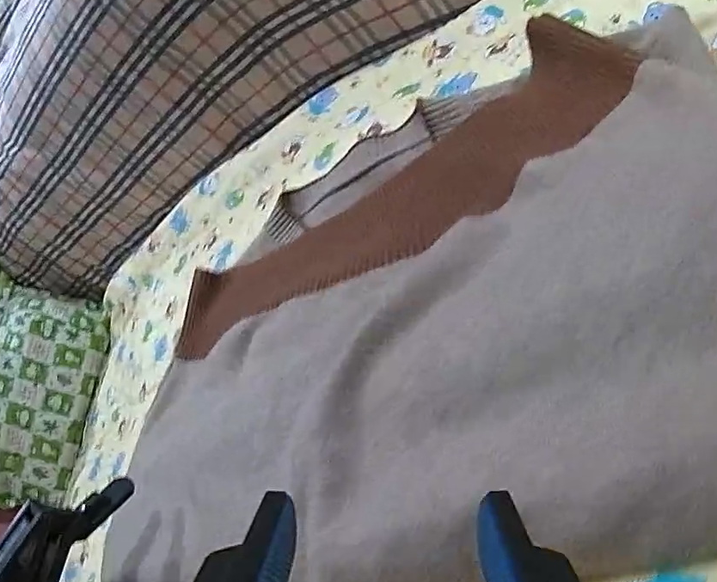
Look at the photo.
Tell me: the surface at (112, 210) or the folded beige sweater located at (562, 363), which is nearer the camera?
folded beige sweater located at (562, 363)
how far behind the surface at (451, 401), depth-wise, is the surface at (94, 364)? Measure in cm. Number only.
49.6
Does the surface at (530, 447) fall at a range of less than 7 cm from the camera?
no
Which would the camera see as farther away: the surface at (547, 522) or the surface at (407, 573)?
surface at (407, 573)
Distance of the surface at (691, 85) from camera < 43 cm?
yes
